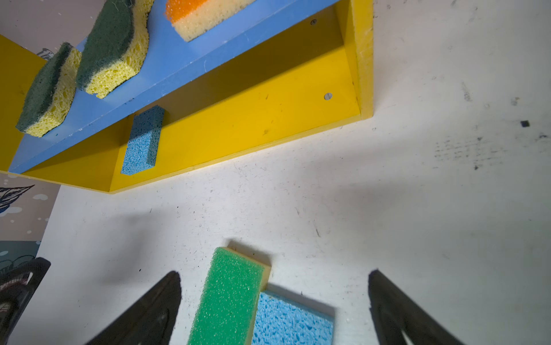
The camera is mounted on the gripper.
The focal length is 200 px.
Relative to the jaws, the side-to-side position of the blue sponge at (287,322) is 14 mm to the right.
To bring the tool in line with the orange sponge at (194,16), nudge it left.
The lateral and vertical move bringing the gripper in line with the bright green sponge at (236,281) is 40 mm to the left and 112 mm down.
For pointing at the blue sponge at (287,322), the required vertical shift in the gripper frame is down.
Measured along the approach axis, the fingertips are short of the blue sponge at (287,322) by 41 mm.
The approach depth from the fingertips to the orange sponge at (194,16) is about 106 mm.
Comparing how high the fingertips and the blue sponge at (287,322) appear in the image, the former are higher.
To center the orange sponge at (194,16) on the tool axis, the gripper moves 55 mm to the left and 115 mm up.
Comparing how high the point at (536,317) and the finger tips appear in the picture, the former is lower.
